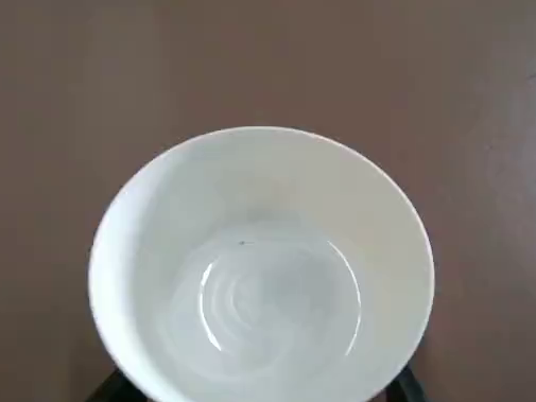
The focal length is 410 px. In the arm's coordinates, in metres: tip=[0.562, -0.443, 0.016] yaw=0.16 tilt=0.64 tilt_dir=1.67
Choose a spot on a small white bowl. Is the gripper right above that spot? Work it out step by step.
Small white bowl: at (262, 281)
Going straight down, the gripper lands at: (269, 373)
Error right in the image ≈ -0.005 m
Error up in the image ≈ 0.040 m
Image right, in the arm's axes = (cos(yaw), sin(yaw)) = (cos(0.16), sin(0.16)) = (0.987, 0.159)
Image up, in the arm's axes = (-sin(yaw), cos(yaw)) = (-0.159, 0.987)
Move = error right · image right + error up · image up = -0.005 · (0.987, 0.159) + 0.040 · (-0.159, 0.987) = (-0.011, 0.039) m
New position = tip + move = (0.562, -0.443) + (-0.011, 0.039) = (0.551, -0.404) m
Length of the move = √((-0.011)² + 0.039²) = 0.041 m
Lined up (within 0.02 m)? 0.041 ≥ 0.02, so no
